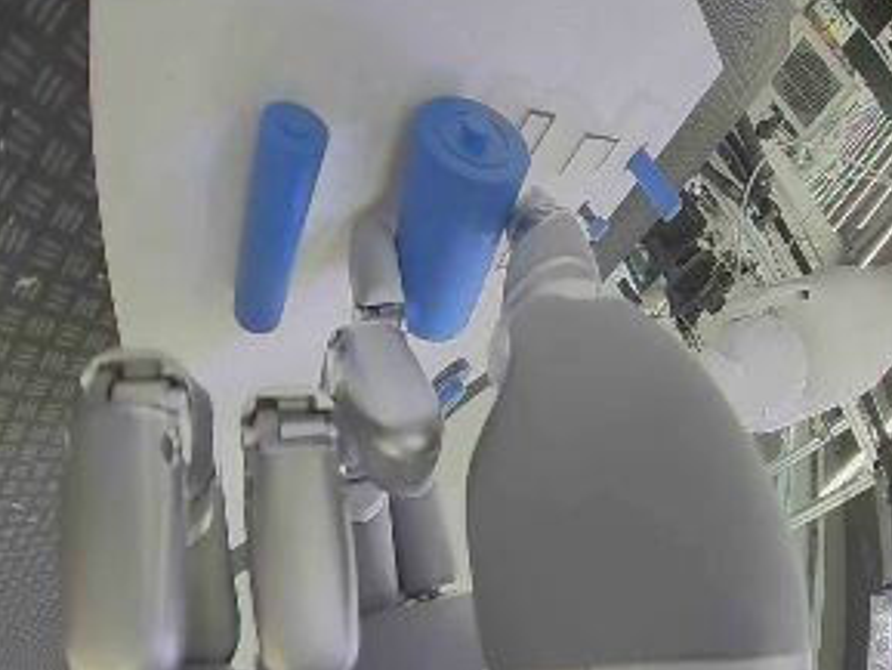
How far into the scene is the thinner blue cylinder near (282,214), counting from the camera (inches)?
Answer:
~3.1 in
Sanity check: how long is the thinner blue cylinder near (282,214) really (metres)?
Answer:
~0.048 m
